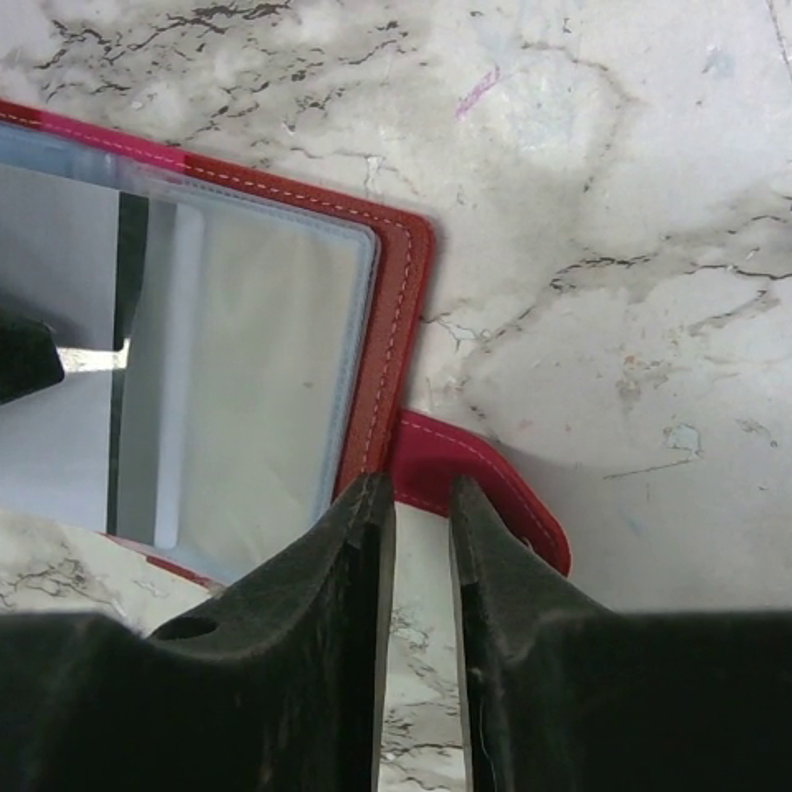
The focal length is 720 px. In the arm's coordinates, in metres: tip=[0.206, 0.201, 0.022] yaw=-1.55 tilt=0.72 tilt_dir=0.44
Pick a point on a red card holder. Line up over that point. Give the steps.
Red card holder: pixel (398, 441)
Where the gripper would land: (430, 481)
Offset right in the image ≈ -0.007 m
Offset up in the image ≈ 0.008 m
Image right, in the arm's axes = (cos(yaw), sin(yaw)) = (cos(-1.55), sin(-1.55)) = (0.021, -1.000)
Image up, in the arm's axes = (-sin(yaw), cos(yaw)) = (1.000, 0.021)
Move = offset right × image right + offset up × image up = -0.007 × (0.021, -1.000) + 0.008 × (1.000, 0.021) = (0.008, 0.007) m
Goal = tip + move = (0.206, 0.201) + (0.008, 0.007) = (0.214, 0.208) m
Distance to move = √(0.008² + 0.007²) = 0.011 m
Lined up before moving (within 0.02 m)? 0.011 < 0.02, so yes
